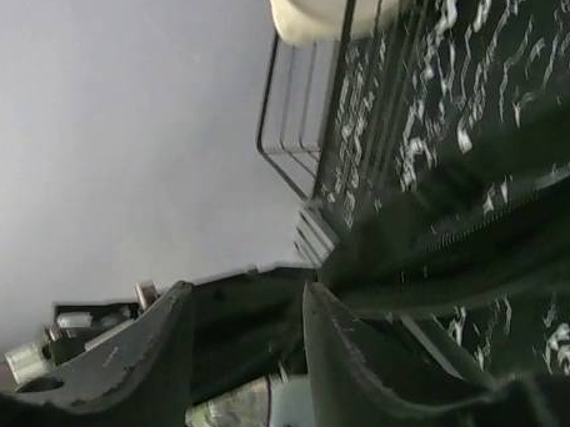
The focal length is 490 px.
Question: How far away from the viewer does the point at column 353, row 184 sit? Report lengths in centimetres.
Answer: 69.6

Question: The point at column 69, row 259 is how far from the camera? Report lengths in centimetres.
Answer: 79.5

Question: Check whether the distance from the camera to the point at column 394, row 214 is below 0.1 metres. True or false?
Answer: false

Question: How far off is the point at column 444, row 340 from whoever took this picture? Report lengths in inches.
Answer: 19.4

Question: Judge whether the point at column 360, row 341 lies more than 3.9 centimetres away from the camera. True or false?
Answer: true

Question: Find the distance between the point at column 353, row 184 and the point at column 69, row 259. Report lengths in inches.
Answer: 18.9

